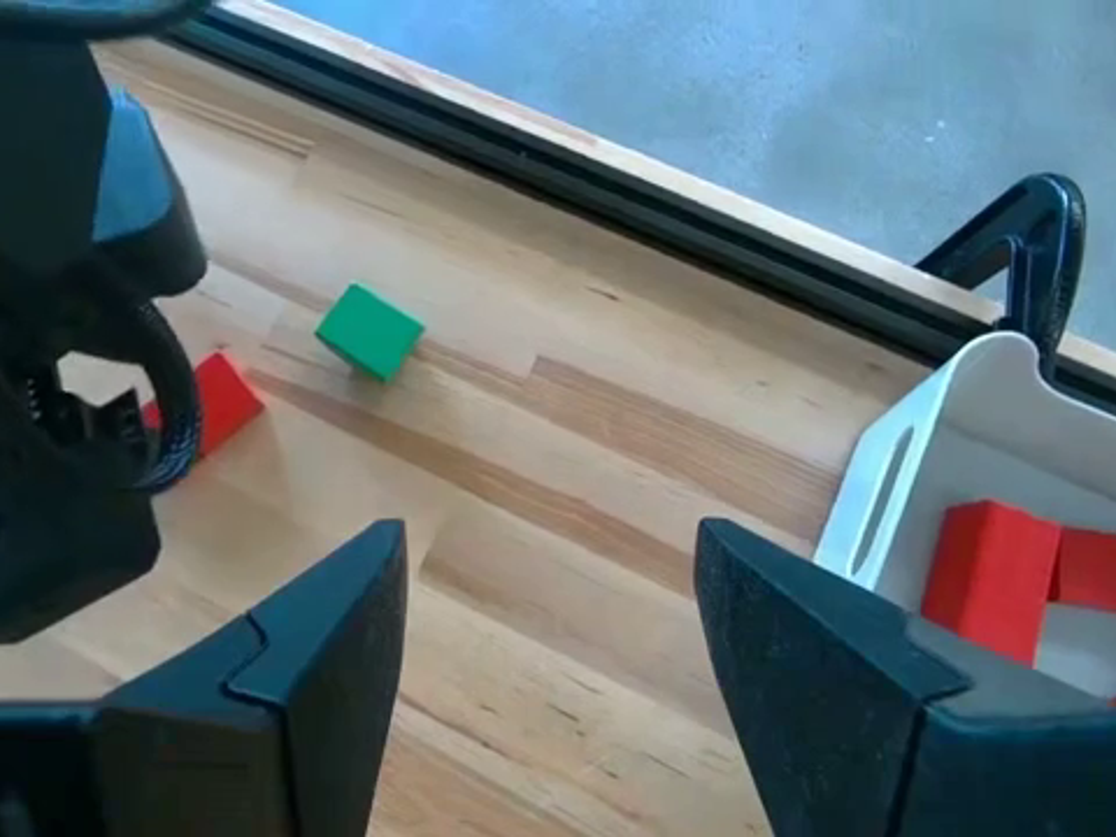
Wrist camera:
Prompt: If one person said the small green block at [368, 333] is left of the red block at [998, 542] and another said the red block at [998, 542] is left of the small green block at [368, 333], which claim would be wrong, the first claim or the second claim?
Response: The second claim

Prompt: Would a gripper entering from the left border of the photo reach the small green block at [368, 333] sooner than one entering from the right border?
Response: Yes

Prompt: After spinning the image a half circle, would the red block at [998, 542] lie right or left of centre?
Response: Left

Prompt: If the photo were flipped upside down, which of the red block at [998, 542] or the small green block at [368, 333] would end up nearer the bottom edge?
Response: The small green block

